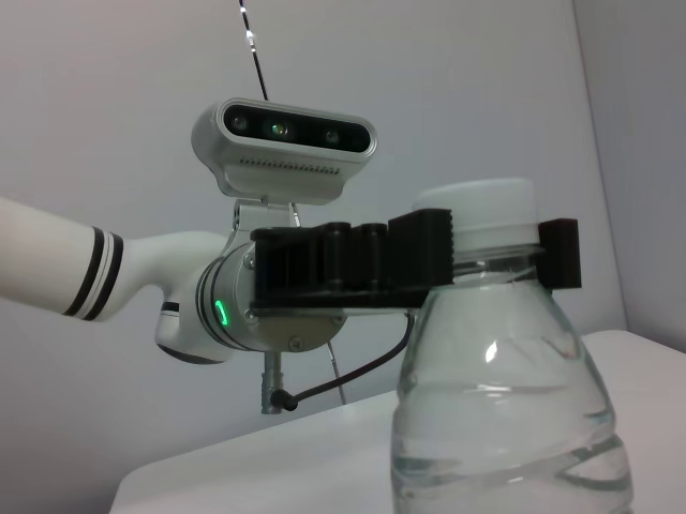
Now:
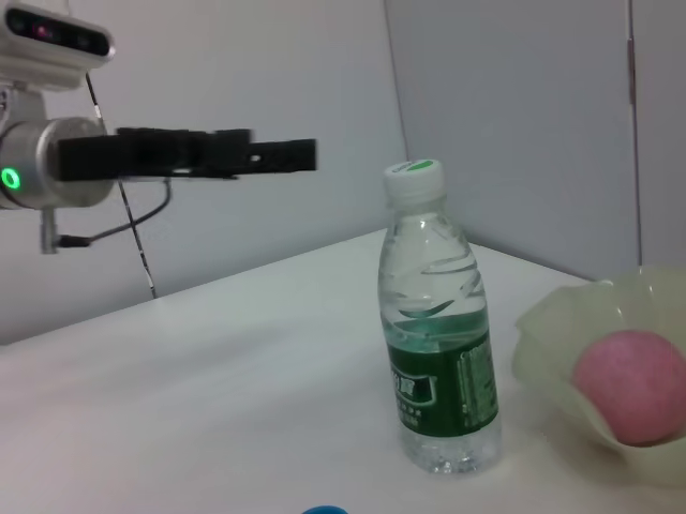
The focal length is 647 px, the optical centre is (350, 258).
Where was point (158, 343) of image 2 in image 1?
[349, 461]
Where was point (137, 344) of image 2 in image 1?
[329, 460]
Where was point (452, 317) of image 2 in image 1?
out of view
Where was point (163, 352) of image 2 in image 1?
[355, 475]
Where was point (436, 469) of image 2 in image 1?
out of view
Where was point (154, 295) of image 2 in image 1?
[343, 399]
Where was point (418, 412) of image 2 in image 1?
out of view
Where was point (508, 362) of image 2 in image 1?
out of view
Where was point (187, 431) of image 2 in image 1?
out of view
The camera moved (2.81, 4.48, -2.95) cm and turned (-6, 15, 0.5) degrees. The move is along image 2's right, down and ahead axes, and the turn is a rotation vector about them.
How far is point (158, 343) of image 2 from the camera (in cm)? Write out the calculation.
Match in image 1: (349, 461)
Lens distortion: small
Corrected for the turn = (349, 461) rotated by (6, -15, -0.5) degrees = (179, 395)
Shift in y = 395 - 343 = 52 px
Pixels from centre = 395 - 258 = 137 px
Depth = (focal length · move down - pixels from centre · move ahead) / shift = (647 · 4.48 - 137 · (-2.95)) / 52 = (2898.56 - (-404.15)) / 52 = 3302.71 / 52 = 63.5 cm
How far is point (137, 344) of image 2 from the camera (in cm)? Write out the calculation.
Match in image 1: (329, 460)
Lens distortion: small
Corrected for the turn = (329, 460) rotated by (6, -15, -0.5) degrees = (158, 395)
Shift in y = 395 - 344 = 51 px
Pixels from centre = 395 - 258 = 137 px
Depth = (focal length · move down - pixels from centre · move ahead) / shift = (647 · 4.48 - 137 · (-2.95)) / 51 = (2898.56 - (-404.15)) / 51 = 3302.71 / 51 = 64.8 cm
